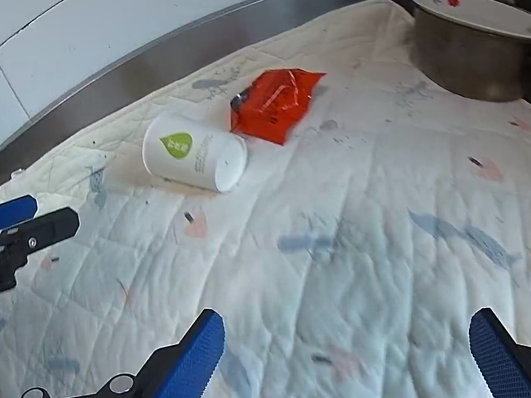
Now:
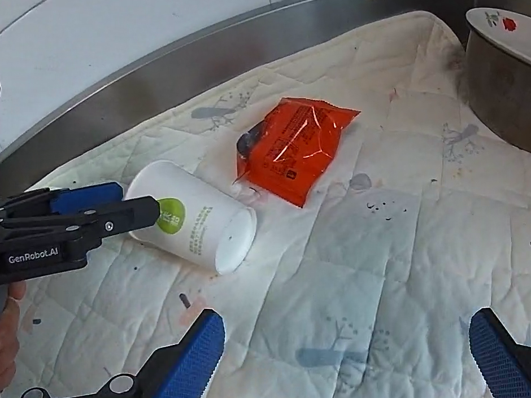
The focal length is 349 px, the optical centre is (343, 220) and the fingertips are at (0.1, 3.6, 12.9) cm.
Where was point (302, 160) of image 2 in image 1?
[282, 110]
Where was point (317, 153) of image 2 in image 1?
[293, 106]
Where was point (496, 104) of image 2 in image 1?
[439, 61]
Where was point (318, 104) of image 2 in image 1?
[294, 70]
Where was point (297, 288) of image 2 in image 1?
[278, 198]
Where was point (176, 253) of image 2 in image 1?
[182, 180]
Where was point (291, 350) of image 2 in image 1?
[273, 240]
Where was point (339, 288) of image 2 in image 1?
[311, 195]
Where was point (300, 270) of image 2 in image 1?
[281, 187]
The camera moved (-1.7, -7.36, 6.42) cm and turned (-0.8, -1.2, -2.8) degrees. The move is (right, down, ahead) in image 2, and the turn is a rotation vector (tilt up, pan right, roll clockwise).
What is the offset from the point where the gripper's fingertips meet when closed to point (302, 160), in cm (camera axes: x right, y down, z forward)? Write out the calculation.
In image 1: (282, 110)
Lens distortion: too large to triangulate
Depth by eye ≈ 28.7 cm
Right of the camera = (x − centre x) × depth ÷ focal length = (302 − 343) × 28.7 ÷ 349 = -3.4 cm
Down from the camera = (y − centre y) × depth ÷ focal length = (160 − 220) × 28.7 ÷ 349 = -4.9 cm
Offset = (right, down, depth) − fingertips = (-3.4, -4.9, 28.7) − (0.1, 3.6, 12.9) = (-3.5, -8.5, 15.8) cm
If I closed now, would that point be between the fingertips? no
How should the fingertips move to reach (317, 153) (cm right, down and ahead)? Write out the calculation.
In image 1: (293, 106)
Lens distortion: too large to triangulate
Depth by eye ≈ 29.2 cm
Right of the camera = (x − centre x) × depth ÷ focal length = (317 − 343) × 29.2 ÷ 349 = -2.2 cm
Down from the camera = (y − centre y) × depth ÷ focal length = (153 − 220) × 29.2 ÷ 349 = -5.6 cm
Offset = (right, down, depth) − fingertips = (-2.2, -5.6, 29.2) − (0.1, 3.6, 12.9) = (-2.3, -9.2, 16.3) cm
If I closed now, would that point be between the fingertips? no
